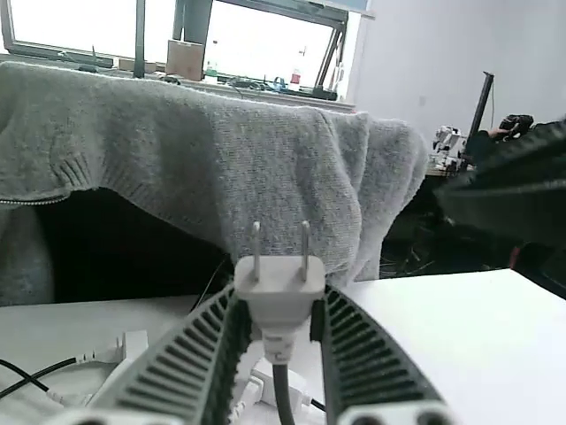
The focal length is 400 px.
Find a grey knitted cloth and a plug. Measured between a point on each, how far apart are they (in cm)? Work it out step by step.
Grey knitted cloth: pixel (213, 164), depth ≈ 36.5 cm
Plug: pixel (279, 287), depth ≈ 11.4 cm
Offset in the image plane ≈ 8.6 cm
Depth offset = 36.5 - 11.4 = 25.1 cm
Distance = √(offset in the image plane² + depth offset²) = √(8.6² + 25.1²) = 26.5 cm
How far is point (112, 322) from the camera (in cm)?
37.3
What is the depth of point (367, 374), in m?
0.09
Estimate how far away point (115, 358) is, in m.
0.33
